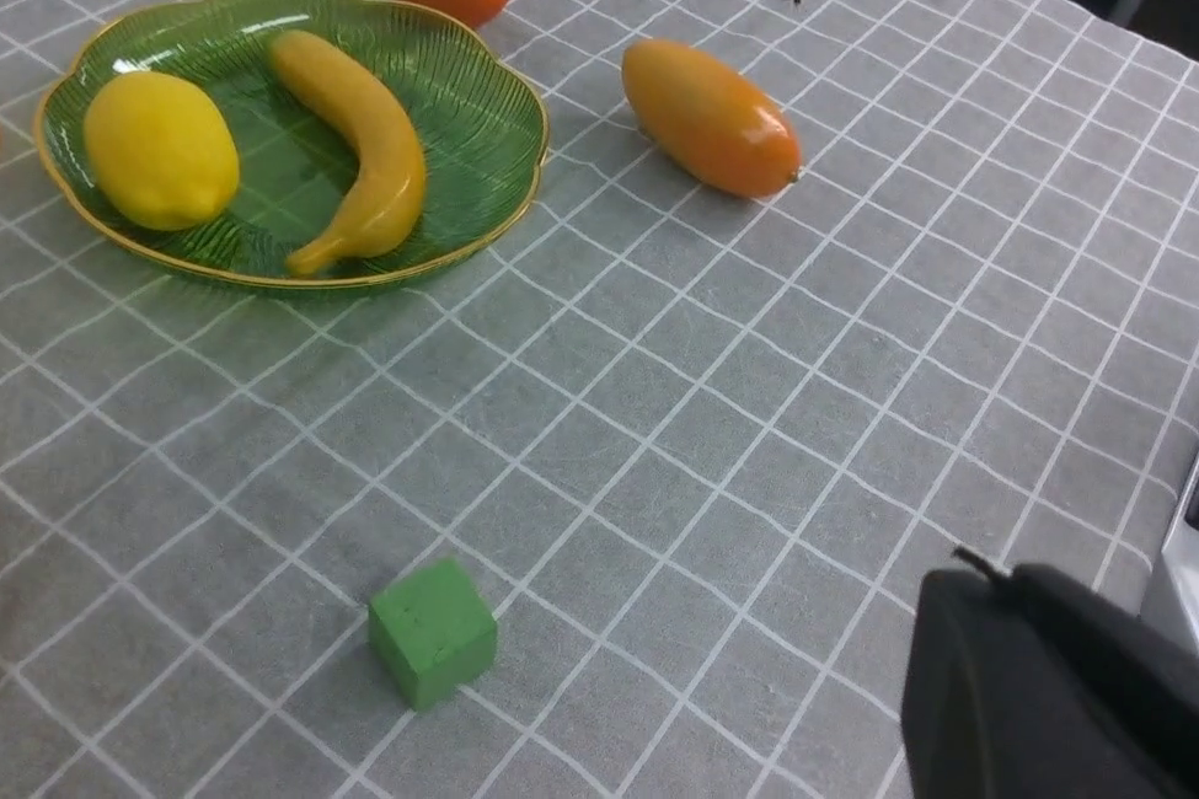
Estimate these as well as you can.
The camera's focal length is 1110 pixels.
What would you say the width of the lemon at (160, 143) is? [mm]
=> 63 mm
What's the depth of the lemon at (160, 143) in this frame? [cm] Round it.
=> 50 cm
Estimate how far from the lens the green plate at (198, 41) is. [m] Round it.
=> 0.60 m
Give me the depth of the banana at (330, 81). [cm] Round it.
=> 58 cm
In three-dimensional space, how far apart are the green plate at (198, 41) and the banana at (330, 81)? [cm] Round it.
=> 8 cm
